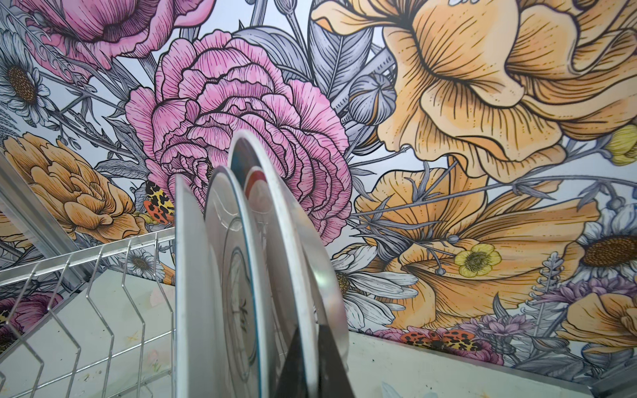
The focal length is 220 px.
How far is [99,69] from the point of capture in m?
0.29

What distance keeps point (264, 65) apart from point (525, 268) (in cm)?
43.6

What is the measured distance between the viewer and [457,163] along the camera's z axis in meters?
0.26

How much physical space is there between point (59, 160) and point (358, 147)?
52.5 cm

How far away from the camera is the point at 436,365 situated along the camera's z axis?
44.9cm

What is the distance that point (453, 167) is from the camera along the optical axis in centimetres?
26.7

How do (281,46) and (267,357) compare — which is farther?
(281,46)

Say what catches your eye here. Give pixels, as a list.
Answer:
- end plate (312,269)

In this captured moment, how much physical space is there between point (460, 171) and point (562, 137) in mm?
92

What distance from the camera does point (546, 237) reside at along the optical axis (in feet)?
0.95

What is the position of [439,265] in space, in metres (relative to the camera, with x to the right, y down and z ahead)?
(0.201, 0.081, 0.351)

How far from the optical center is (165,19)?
9.66 inches

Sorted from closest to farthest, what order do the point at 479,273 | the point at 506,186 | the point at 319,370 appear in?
the point at 319,370, the point at 506,186, the point at 479,273

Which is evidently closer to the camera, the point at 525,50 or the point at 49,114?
the point at 525,50

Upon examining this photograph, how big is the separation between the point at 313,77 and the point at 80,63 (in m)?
0.31

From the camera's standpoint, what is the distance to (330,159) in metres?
0.29

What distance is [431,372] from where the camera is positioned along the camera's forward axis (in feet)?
1.44

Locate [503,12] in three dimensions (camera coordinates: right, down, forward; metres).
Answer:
(0.163, -0.159, 0.191)
